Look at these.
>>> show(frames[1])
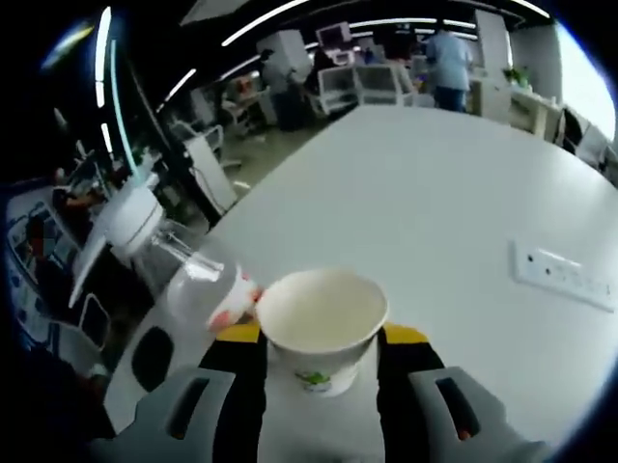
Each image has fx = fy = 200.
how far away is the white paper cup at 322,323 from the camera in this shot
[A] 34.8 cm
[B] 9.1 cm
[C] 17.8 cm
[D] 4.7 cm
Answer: [B]
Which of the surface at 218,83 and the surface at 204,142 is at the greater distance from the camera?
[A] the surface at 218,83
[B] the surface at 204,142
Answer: [A]
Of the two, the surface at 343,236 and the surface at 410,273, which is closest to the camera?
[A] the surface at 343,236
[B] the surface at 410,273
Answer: [B]
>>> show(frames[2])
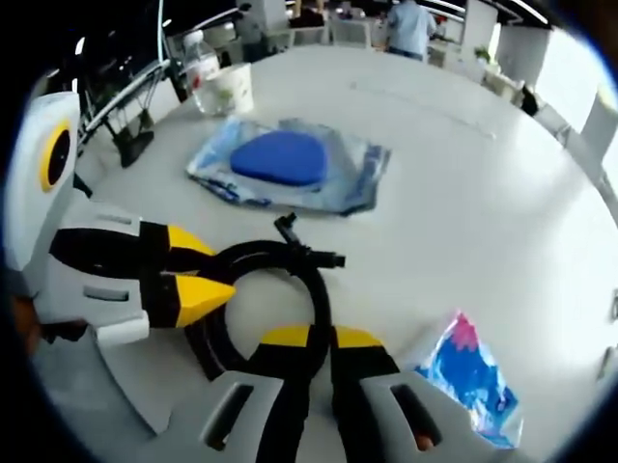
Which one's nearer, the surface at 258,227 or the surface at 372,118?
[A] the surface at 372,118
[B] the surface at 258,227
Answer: [B]
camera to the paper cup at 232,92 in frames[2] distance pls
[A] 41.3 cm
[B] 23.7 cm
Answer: [B]
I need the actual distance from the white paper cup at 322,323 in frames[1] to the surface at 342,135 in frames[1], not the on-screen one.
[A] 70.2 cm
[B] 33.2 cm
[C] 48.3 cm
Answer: [C]
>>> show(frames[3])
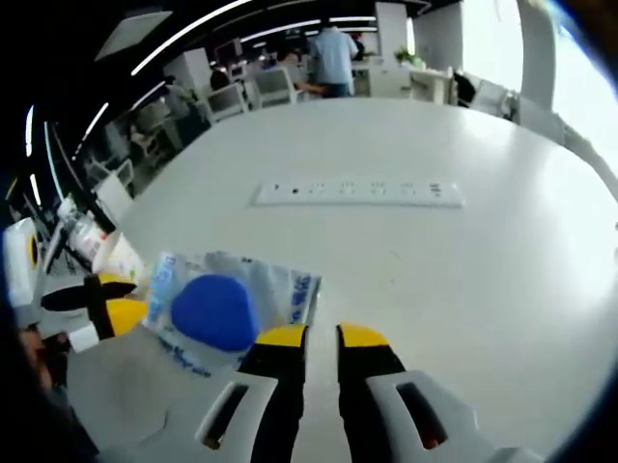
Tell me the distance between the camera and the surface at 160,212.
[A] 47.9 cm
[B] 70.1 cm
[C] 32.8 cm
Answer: [C]
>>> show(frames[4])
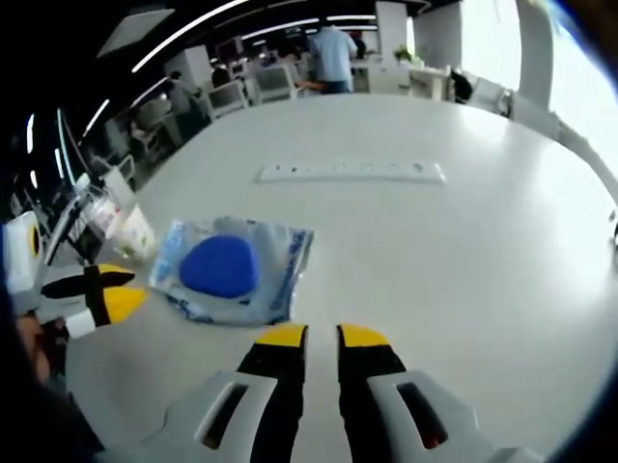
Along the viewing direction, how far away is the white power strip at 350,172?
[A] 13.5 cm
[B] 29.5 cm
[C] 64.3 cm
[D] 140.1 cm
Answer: [B]
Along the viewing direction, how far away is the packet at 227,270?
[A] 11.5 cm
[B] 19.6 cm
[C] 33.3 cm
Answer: [B]
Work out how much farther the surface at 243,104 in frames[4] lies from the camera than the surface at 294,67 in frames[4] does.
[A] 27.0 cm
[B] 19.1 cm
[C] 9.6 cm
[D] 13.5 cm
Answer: [A]
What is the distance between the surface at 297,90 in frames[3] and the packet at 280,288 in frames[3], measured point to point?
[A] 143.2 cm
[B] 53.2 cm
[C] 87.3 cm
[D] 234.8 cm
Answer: [D]
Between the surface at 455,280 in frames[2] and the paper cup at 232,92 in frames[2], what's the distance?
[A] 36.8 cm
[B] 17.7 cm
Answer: [A]
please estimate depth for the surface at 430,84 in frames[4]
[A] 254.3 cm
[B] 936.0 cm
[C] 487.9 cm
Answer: [A]
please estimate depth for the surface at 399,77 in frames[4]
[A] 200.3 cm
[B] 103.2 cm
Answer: [A]
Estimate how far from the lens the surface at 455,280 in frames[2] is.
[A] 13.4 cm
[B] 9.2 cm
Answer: [A]
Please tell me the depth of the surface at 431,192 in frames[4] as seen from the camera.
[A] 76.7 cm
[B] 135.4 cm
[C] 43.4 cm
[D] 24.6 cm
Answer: [D]
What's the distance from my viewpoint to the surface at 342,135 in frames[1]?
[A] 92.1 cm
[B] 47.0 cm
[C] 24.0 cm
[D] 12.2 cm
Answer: [B]
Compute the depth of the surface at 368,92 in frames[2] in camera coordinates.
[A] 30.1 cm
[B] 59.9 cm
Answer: [A]
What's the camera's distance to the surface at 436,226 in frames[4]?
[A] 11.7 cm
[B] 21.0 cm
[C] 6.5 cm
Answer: [B]
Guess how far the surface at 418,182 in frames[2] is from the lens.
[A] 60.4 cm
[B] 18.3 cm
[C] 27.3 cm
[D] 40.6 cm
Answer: [B]
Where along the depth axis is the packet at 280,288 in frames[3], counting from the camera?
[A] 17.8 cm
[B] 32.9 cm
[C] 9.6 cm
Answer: [A]
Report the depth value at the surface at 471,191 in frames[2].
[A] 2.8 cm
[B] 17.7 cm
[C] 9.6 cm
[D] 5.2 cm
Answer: [B]
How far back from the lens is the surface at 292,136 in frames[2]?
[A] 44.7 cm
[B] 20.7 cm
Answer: [B]
